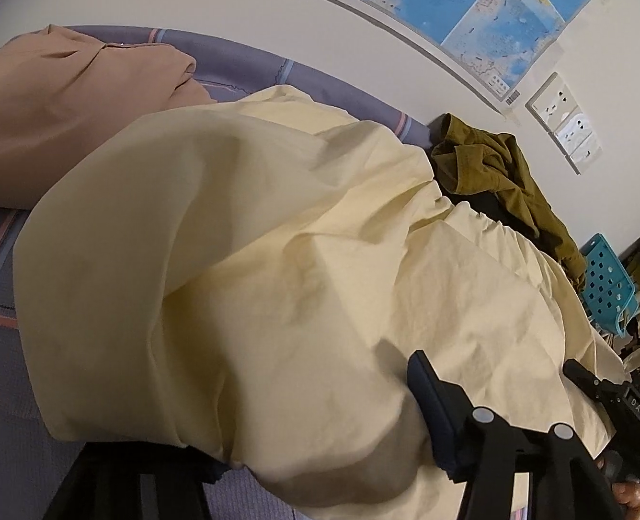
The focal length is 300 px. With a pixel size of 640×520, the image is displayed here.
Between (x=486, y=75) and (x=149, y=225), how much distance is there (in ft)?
1.312

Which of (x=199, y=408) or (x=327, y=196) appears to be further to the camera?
(x=327, y=196)

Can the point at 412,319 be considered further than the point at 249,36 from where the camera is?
No

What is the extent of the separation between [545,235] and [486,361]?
279mm

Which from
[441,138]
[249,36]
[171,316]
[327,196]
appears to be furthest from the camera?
[441,138]

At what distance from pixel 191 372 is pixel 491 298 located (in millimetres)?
146

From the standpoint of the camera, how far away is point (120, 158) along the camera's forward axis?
73mm

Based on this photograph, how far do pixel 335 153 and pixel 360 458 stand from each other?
0.365 feet

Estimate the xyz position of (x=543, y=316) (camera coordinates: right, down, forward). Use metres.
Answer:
(0.155, 0.036, 0.161)

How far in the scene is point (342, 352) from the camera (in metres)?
0.086

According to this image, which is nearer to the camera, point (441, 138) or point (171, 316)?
point (171, 316)

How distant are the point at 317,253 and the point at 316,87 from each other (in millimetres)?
256

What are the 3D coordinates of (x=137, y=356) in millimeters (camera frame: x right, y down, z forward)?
(-46, 23, 61)

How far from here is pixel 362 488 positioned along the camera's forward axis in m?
0.068

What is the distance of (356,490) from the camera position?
0.067 meters

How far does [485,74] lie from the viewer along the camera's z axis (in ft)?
0.910

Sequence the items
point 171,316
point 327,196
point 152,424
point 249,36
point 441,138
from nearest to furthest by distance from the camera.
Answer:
1. point 152,424
2. point 171,316
3. point 327,196
4. point 249,36
5. point 441,138

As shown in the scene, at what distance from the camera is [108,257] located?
0.065 meters

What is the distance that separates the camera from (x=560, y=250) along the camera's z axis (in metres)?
0.280

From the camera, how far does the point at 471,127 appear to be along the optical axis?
320 mm

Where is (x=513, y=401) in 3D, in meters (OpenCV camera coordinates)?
(0.097, 0.069, 0.112)

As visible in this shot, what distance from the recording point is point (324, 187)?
10.4 cm

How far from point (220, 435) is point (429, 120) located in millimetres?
391
